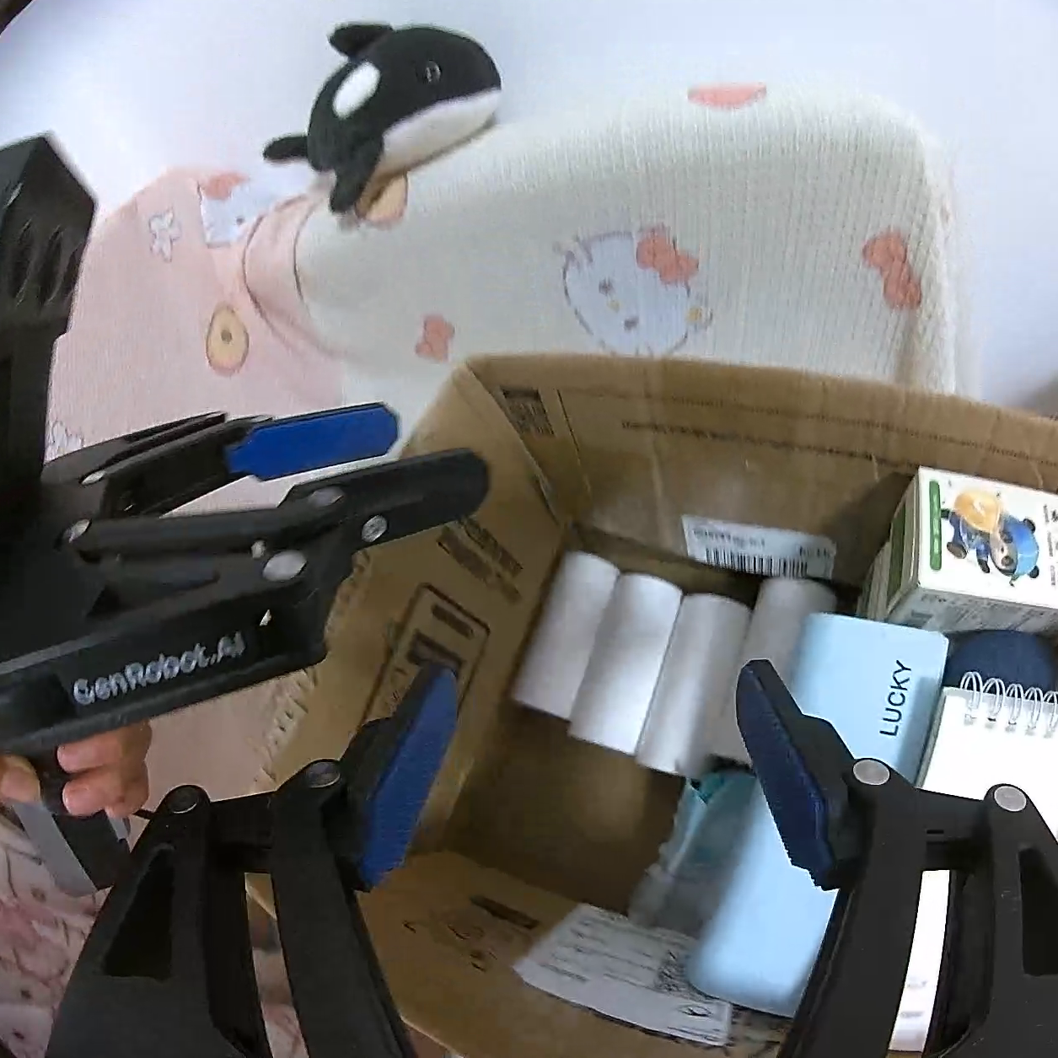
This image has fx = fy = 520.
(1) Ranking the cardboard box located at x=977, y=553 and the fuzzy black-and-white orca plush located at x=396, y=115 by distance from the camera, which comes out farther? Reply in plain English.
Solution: In this photo, of the cardboard box located at x=977, y=553 and the fuzzy black-and-white orca plush located at x=396, y=115, the more distant one is the fuzzy black-and-white orca plush.
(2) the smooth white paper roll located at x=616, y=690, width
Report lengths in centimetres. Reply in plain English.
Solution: The real-world width of the smooth white paper roll located at x=616, y=690 is close to 4.3 centimetres.
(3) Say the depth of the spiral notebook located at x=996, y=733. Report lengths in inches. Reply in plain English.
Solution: The depth of the spiral notebook located at x=996, y=733 is 4.8 inches.
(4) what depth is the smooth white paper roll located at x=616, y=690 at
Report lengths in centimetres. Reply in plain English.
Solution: The smooth white paper roll located at x=616, y=690 sits 29.0 centimetres from the camera.
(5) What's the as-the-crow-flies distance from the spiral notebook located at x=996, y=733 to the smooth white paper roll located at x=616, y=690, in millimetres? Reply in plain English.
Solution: The spiral notebook located at x=996, y=733 and the smooth white paper roll located at x=616, y=690 sit about 207 millimetres from each other.
